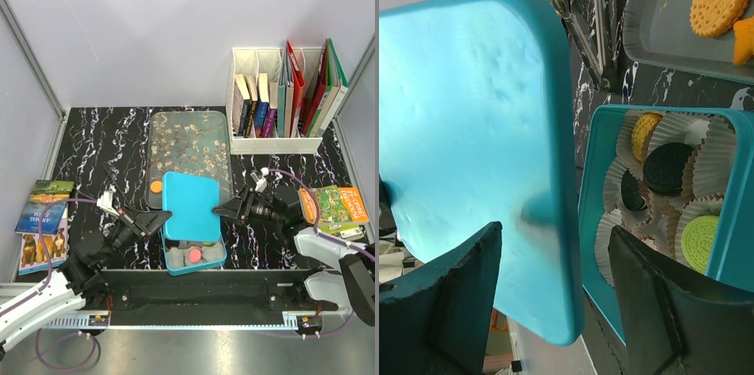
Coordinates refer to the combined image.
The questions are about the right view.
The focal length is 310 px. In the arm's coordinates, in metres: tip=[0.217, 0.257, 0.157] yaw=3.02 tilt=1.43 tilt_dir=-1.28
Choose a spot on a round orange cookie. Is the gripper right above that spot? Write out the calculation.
Round orange cookie: pixel (718, 14)
Spot straight below the gripper: (552, 229)
Error right in the picture ≈ 0.013 m
Error up in the picture ≈ 0.156 m
Picture right, in the arm's axes = (cos(yaw), sin(yaw)) = (cos(3.02), sin(3.02)) = (-0.993, 0.121)
Picture up, in the arm's axes = (-sin(yaw), cos(yaw)) = (-0.121, -0.993)
Move = error right × picture right + error up × picture up = 0.013 × (-0.993, 0.121) + 0.156 × (-0.121, -0.993) = (-0.032, -0.153) m
New position = tip + move = (0.217, 0.257) + (-0.032, -0.153) = (0.185, 0.104) m
Distance to move = √((-0.032)² + (-0.153)²) = 0.156 m
Lined up (within 0.02 m)? 0.156 ≥ 0.02, so no
